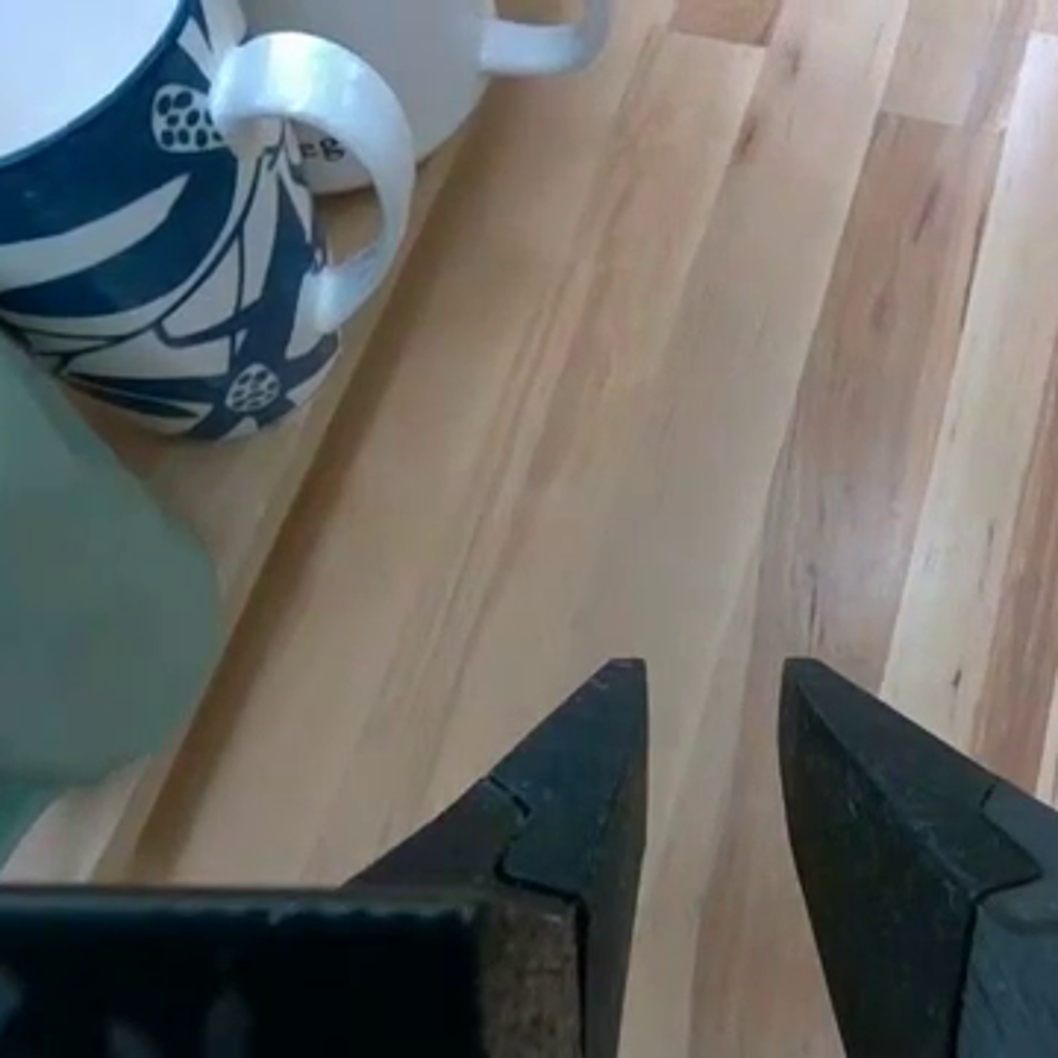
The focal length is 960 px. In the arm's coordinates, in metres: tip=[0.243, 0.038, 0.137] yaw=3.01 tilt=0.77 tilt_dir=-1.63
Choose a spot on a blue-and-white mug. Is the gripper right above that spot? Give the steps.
Blue-and-white mug: at (77, 207)
Spot straight below the gripper: (722, 843)
Error right in the image ≈ -0.103 m
Error up in the image ≈ 0.088 m
Image right, in the arm's axes = (cos(yaw), sin(yaw)) = (cos(3.01), sin(3.01)) = (-0.991, 0.131)
Image up, in the arm's axes = (-sin(yaw), cos(yaw)) = (-0.131, -0.991)
Move = error right × image right + error up × image up = -0.103 × (-0.991, 0.131) + 0.088 × (-0.131, -0.991) = (0.091, -0.101) m
Target = tip + move = (0.243, 0.038) + (0.091, -0.101) = (0.334, -0.063) m
Length of the move = √(0.091² + (-0.101)²) = 0.136 m
Lined up (within 0.02 m)? 0.136 ≥ 0.02, so no
